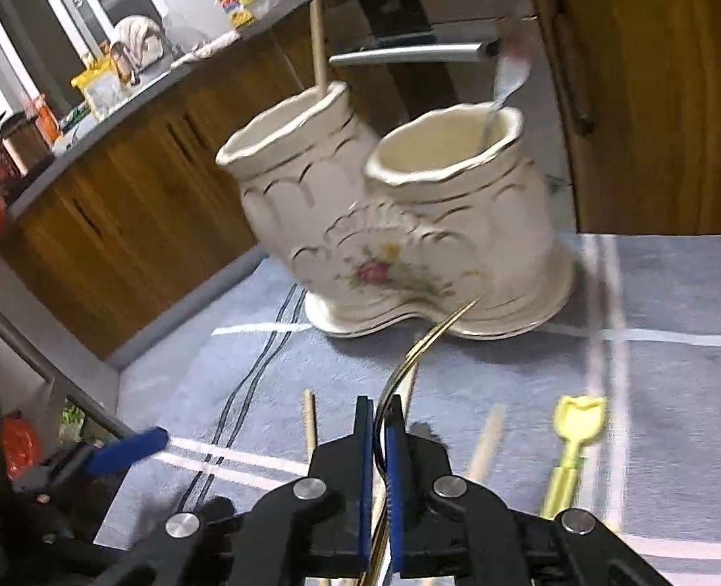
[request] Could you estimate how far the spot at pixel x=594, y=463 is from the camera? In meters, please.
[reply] 0.156 m
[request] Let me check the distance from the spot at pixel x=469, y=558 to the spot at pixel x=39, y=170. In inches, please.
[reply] 62.0 in
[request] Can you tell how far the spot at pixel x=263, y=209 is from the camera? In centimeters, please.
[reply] 20.9 cm
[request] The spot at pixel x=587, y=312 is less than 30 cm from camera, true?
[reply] yes
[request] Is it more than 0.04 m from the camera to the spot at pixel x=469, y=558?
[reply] yes
